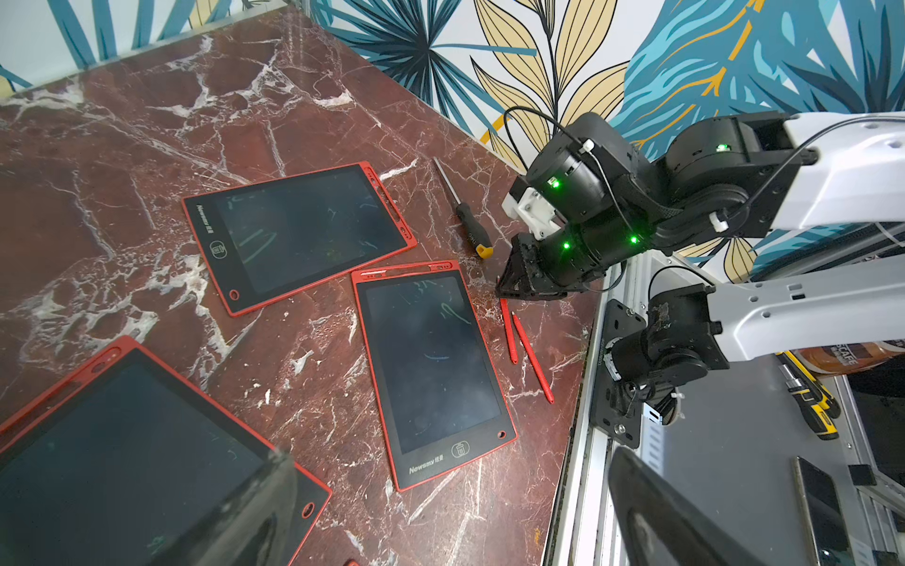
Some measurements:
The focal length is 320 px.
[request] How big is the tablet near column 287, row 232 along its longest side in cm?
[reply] I'd say 22.4 centimeters.
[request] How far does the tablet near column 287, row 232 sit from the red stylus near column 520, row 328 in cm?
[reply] They're about 31.1 centimeters apart.
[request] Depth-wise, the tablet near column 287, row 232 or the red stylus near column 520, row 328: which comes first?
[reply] Should be the tablet.
